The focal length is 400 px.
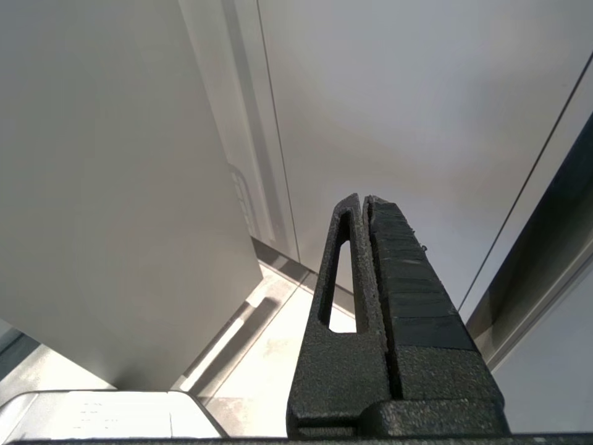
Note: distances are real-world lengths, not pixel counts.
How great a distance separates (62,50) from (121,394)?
441 millimetres

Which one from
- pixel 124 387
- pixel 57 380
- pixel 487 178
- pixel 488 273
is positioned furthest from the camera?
pixel 57 380

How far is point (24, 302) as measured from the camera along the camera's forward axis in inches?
15.84

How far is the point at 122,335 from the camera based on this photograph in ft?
1.782

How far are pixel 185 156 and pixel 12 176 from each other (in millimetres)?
183

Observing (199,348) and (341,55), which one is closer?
(341,55)

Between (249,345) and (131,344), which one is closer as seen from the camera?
(131,344)

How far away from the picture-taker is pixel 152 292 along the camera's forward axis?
55.3cm

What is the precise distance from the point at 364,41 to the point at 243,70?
182mm

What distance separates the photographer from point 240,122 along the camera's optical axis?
572mm

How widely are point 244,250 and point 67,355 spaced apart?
0.300m

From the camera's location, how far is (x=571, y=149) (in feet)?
1.025

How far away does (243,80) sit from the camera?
1.648 ft

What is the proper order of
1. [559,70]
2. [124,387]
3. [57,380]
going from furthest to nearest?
[57,380] > [124,387] > [559,70]

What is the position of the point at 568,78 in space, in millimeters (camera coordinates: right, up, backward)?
(203, 108, -276)

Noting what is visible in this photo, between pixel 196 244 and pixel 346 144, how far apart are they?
0.866ft

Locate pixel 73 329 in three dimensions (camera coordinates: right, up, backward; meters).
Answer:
(-0.252, -0.122, -0.468)

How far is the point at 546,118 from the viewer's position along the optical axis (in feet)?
1.010

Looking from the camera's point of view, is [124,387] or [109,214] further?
[124,387]

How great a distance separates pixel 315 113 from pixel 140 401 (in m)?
0.444

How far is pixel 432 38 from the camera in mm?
318

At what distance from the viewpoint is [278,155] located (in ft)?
1.889

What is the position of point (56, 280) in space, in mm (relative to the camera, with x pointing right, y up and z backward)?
(-241, -59, -420)
